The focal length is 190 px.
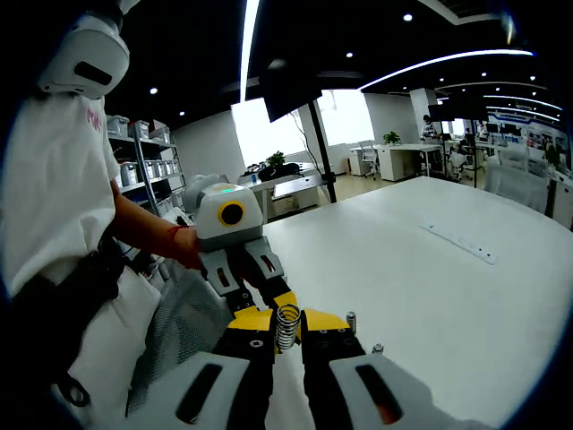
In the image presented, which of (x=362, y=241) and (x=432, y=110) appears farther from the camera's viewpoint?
(x=432, y=110)

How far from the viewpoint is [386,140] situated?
146.90 inches

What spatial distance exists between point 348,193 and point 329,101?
2829 millimetres

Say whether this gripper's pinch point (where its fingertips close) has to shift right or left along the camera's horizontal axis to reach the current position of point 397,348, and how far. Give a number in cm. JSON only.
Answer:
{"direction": "right", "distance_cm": 16.7}

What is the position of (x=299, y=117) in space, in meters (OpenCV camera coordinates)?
(0.257, -2.640, 4.248)

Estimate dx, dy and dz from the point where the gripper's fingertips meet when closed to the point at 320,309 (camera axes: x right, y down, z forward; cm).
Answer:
(5.8, 11.2, 22.4)

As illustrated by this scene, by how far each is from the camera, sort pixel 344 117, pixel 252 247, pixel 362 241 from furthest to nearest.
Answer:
pixel 344 117 > pixel 362 241 > pixel 252 247

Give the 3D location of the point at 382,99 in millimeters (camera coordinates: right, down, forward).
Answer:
(2852, -3754, 4377)

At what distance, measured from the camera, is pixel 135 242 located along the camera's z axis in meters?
0.259

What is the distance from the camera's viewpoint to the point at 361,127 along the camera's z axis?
15.236 ft

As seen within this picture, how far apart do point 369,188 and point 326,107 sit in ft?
8.661

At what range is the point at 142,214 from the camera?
0.866 feet

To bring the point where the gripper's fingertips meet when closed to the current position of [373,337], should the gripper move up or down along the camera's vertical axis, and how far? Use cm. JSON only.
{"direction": "down", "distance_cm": 13.0}

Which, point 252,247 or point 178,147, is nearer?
point 252,247

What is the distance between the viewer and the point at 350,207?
0.807m

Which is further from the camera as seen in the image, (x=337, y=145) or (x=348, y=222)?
(x=337, y=145)

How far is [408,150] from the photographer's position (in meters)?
3.334

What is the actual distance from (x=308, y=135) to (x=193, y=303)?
15.687 ft

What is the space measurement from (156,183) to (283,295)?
280.5cm

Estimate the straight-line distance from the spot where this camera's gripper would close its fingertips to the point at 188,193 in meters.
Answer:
0.161

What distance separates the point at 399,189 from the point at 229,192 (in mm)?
960

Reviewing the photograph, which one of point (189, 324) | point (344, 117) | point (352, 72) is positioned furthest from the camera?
point (344, 117)

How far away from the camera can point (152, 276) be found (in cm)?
144.5

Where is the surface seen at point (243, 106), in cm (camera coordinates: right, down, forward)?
(-111.4, -287.3, 394.3)

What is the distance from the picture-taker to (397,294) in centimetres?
31.9

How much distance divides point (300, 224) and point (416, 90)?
19.954ft

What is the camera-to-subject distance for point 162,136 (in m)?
2.315
